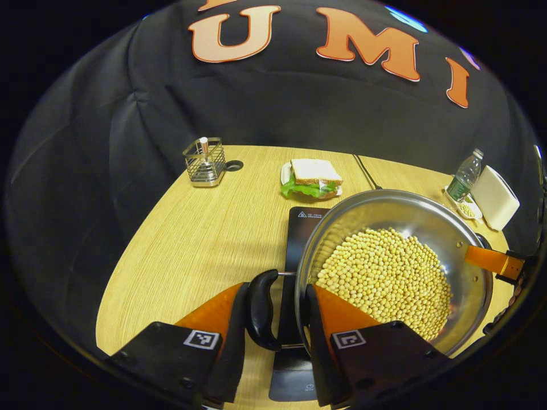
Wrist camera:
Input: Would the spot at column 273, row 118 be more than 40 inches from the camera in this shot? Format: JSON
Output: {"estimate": false}
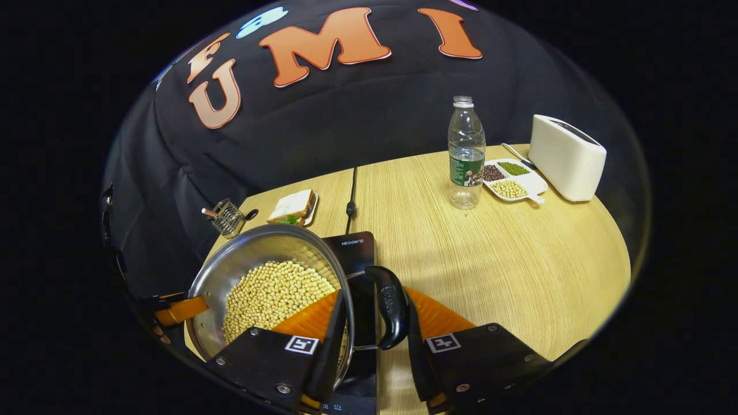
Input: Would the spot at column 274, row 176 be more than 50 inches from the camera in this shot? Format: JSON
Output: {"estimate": false}
